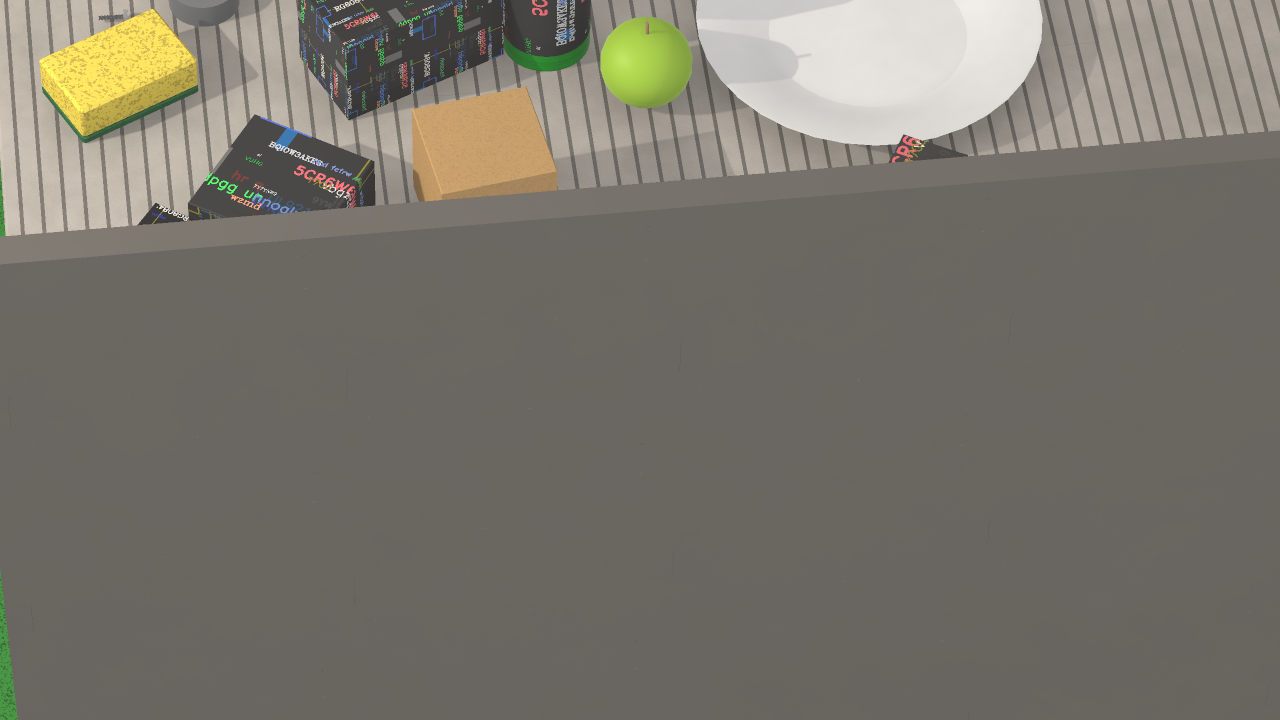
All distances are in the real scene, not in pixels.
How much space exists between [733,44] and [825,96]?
0.075 metres

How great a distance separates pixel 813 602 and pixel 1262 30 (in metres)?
0.730

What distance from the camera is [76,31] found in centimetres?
383.5

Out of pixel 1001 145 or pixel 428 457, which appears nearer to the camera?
pixel 428 457

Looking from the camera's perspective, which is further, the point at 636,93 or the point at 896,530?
the point at 636,93

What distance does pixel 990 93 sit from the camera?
3789 mm

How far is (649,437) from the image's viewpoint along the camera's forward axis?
3181 mm

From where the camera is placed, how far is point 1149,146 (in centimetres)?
306.6

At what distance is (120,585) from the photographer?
10.580 ft

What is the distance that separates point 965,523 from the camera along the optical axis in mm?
3281

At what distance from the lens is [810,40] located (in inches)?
151.02

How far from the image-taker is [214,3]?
12.560 ft

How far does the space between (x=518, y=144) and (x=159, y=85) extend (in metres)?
0.271

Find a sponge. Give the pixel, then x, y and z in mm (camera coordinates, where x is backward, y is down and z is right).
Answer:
[119,75], at (-3764, -194, -354)

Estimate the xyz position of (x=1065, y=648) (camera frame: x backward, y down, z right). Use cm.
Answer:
(-339.1, 17.7, 26.1)

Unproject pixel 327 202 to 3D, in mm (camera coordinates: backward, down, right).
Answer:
(-3670, -105, -207)

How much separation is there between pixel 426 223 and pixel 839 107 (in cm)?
81.9
